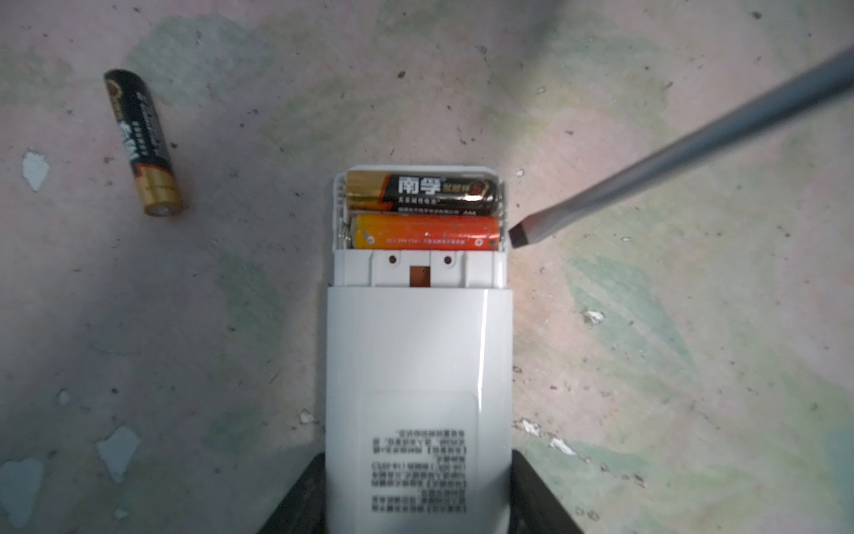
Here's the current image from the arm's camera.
How long is the orange battery near (x=380, y=230) in actual size?

It's 4.3 centimeters long.

what depth is the black-and-gold battery near (x=129, y=93) at

About 9.5 centimeters.

